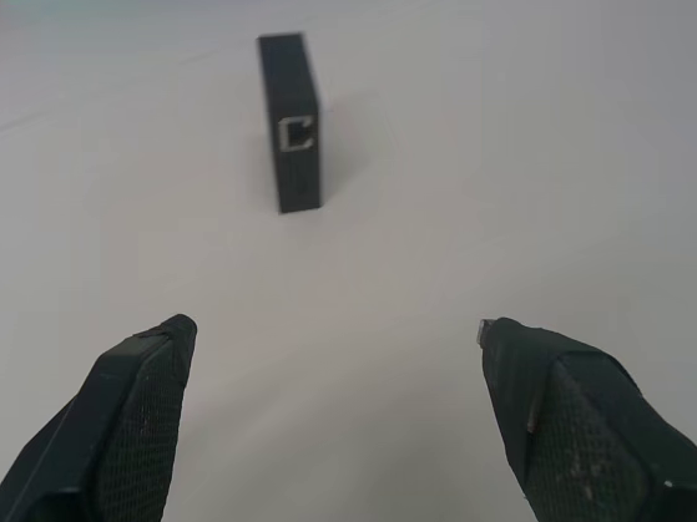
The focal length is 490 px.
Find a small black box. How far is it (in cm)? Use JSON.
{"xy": [293, 107], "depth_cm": 18.3}
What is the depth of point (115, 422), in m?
0.06
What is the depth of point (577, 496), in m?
0.07
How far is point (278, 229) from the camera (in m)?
0.22
